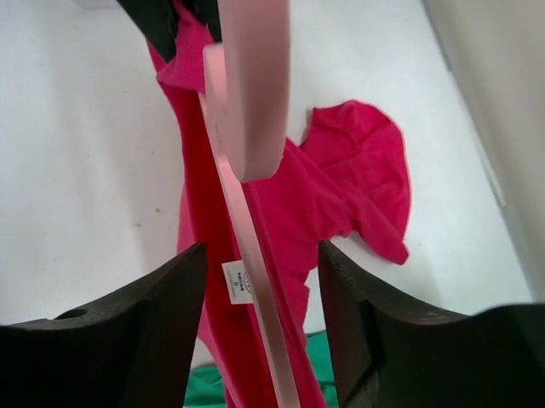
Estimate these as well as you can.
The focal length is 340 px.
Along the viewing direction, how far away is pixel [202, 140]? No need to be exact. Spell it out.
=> seventeen centimetres
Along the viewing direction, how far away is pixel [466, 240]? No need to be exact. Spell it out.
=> forty-nine centimetres
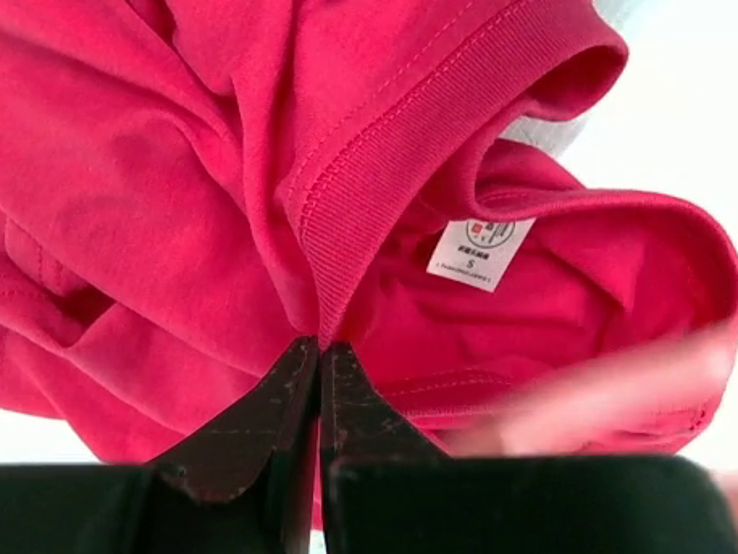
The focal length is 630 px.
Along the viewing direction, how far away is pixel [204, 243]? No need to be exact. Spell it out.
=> eighteen centimetres
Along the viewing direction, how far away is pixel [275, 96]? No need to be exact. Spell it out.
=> sixteen centimetres
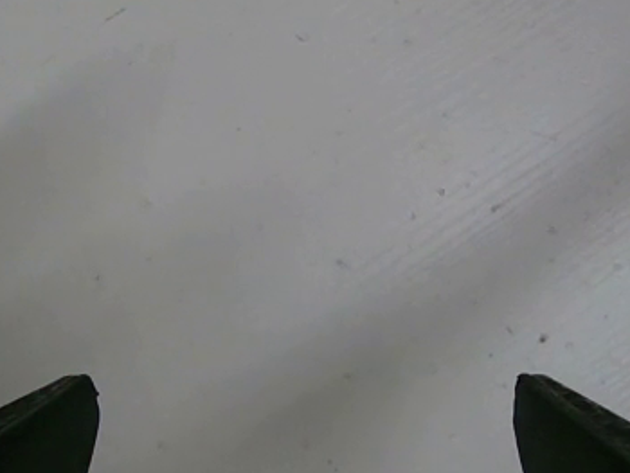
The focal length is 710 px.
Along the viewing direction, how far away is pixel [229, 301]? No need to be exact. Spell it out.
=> twenty-five centimetres
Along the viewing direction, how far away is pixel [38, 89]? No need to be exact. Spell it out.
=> thirty centimetres
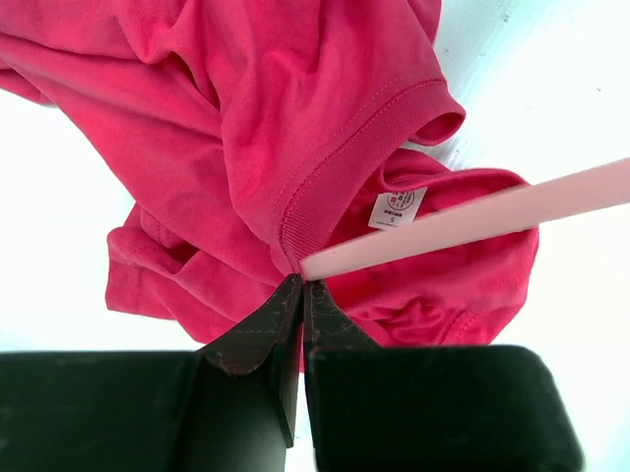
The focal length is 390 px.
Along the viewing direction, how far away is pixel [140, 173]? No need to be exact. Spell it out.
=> twenty-one centimetres
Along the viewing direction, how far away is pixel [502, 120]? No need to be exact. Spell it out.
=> twenty-two centimetres
